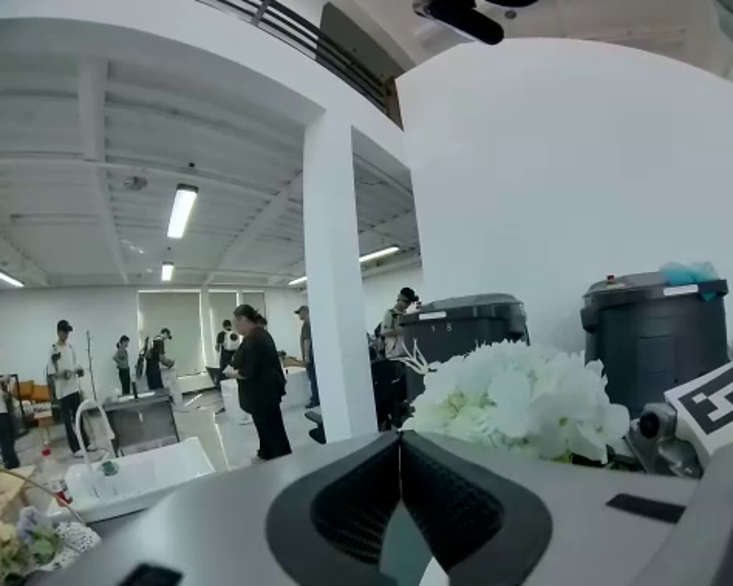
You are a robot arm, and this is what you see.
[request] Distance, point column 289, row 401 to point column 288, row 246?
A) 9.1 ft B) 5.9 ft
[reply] A
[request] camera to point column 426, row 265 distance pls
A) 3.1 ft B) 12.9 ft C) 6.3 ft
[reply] C
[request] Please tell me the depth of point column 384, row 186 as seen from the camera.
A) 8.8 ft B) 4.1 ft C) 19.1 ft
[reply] A
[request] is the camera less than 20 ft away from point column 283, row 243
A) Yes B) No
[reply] A
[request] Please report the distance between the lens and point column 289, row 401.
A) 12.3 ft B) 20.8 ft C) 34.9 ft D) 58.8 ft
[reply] A
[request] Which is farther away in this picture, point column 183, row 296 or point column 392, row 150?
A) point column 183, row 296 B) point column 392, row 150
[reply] A
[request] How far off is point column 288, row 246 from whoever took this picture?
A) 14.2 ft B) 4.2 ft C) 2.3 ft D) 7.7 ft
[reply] A
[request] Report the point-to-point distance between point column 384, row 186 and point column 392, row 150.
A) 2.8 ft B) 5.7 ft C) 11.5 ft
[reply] A
